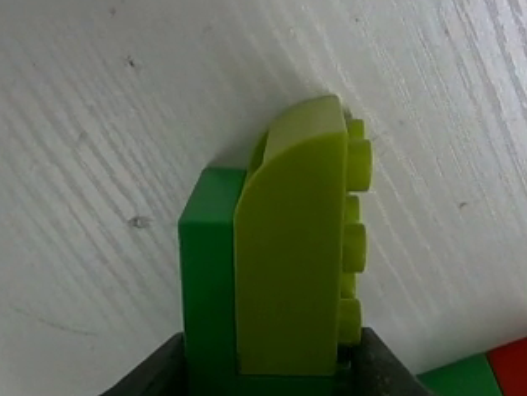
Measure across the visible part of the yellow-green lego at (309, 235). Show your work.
Real size ≈ 2.5 cm
Opposite edges: (236, 232), (365, 239)
Size in the image = sqrt((365 - 236)^2 + (239 - 232)^2) = 129 px
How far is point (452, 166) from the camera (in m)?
0.142
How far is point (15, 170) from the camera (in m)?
0.145
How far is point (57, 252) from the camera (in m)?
0.153
